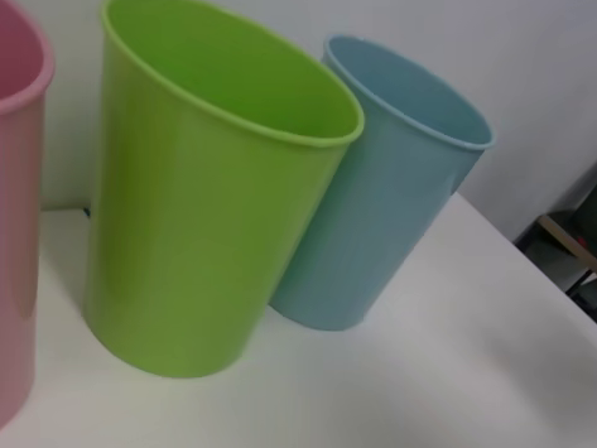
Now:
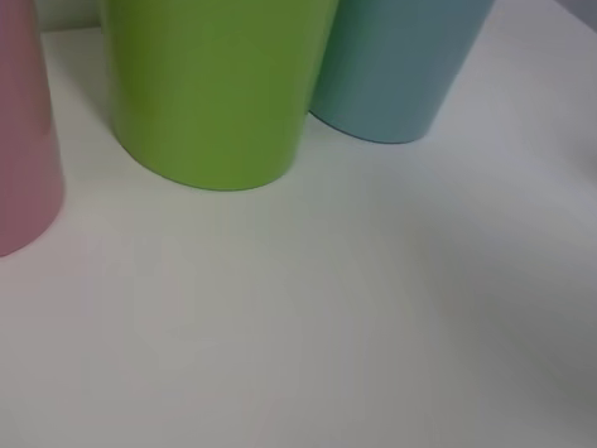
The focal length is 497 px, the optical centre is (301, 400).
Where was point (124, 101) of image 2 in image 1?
[101, 301]
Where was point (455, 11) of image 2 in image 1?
[390, 250]
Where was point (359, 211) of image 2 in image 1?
[303, 398]
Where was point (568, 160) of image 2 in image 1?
[481, 347]
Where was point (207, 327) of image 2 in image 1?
out of view
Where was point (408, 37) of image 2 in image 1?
[352, 262]
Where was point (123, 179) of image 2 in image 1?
[91, 364]
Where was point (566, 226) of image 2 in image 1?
[478, 412]
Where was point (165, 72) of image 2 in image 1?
[145, 294]
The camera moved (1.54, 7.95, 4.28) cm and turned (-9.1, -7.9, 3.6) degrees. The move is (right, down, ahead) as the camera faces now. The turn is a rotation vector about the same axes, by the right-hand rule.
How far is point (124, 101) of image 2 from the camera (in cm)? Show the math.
In image 1: (101, 301)
Lens distortion: small
Corrected for the turn = (101, 301) rotated by (9.1, 7.9, -3.6) degrees = (162, 233)
Parallax in y = 233 − 101 = 132 px
Pixels from centre = 233 − 400 = -167 px
Depth = (focal length × move down − pixels from centre × move ahead) ÷ parallax = (497 × 7.95 − (-167) × 4.28) ÷ 132 = (3951.15 − (-714.76)) ÷ 132 = 4665.91 ÷ 132 = 35.3 cm
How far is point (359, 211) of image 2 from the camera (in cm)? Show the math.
In image 1: (303, 398)
Lens distortion: small
Corrected for the turn = (303, 398) rotated by (9.1, 7.9, -3.6) degrees = (370, 316)
Parallax in y = 316 − 211 = 105 px
Pixels from centre = 316 − 400 = -84 px
Depth = (focal length × move down − pixels from centre × move ahead) ÷ parallax = (497 × 7.95 − (-84) × 4.28) ÷ 105 = (3951.15 − (-359.52)) ÷ 105 = 4310.67 ÷ 105 = 41.1 cm
